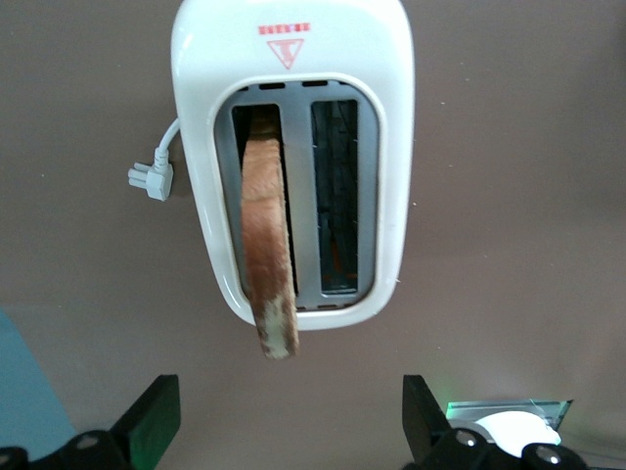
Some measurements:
1. Please identify which of the point at (421,94) and the point at (220,331) is nearest the camera.
point at (421,94)
2. Need depth of the point at (557,136) from the camera. [mm] Number only.
373
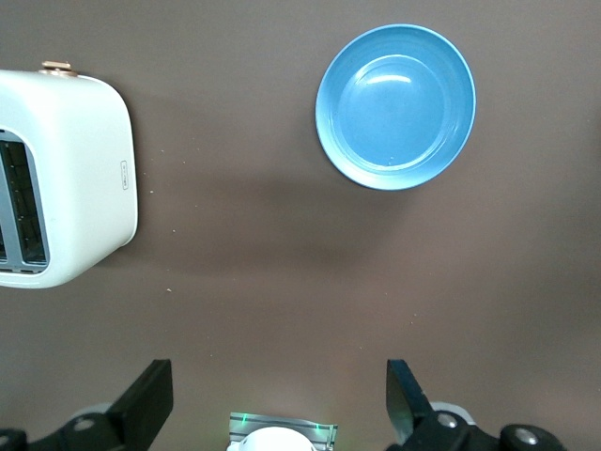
3. Please identify which of the point at (191,73) and the point at (56,119) is nearest the camera.
point at (56,119)
4. Need depth of the point at (258,86) from the camera. [mm] Number only.
472
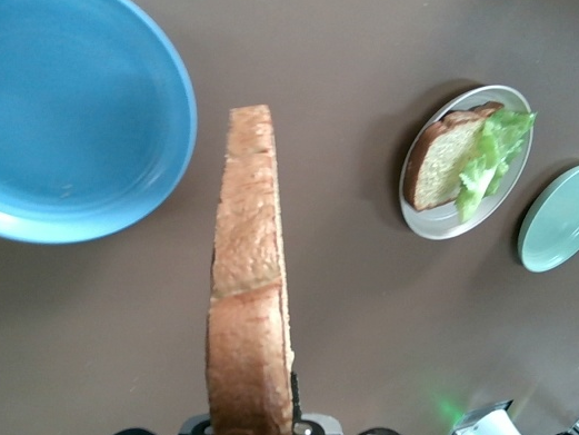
5. Please identify which of the point at (218,419) and the point at (548,386) is nearest the camera.
point at (218,419)
6. Need depth of the point at (170,211) from the camera. [mm] Number only.
410
